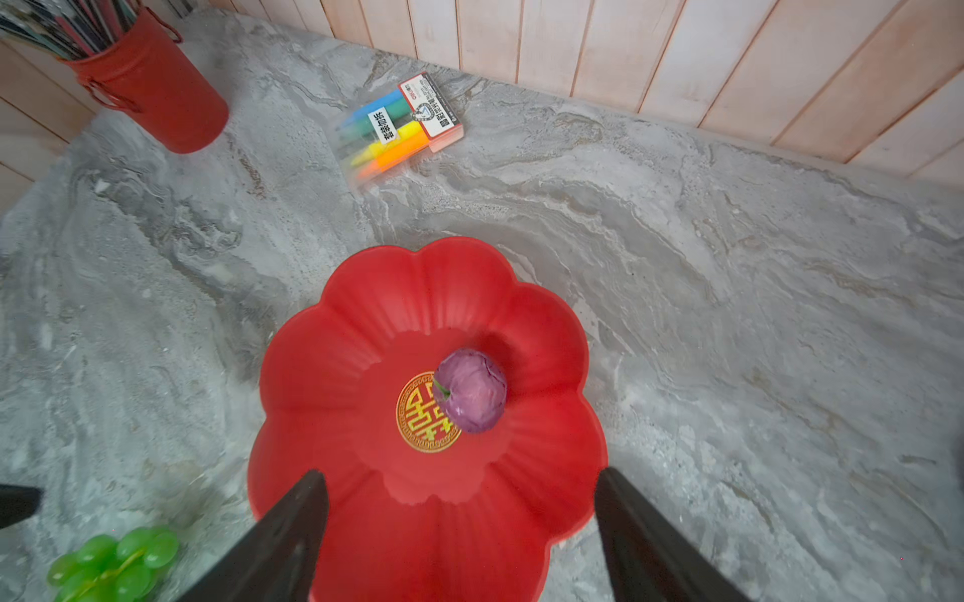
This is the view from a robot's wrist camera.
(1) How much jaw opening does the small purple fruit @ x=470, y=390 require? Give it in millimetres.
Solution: 49 mm
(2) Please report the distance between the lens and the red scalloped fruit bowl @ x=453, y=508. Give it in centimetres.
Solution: 26.0 cm
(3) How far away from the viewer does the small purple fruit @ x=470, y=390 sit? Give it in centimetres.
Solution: 23.7 cm
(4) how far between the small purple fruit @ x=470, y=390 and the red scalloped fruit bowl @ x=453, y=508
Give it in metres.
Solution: 0.095 m
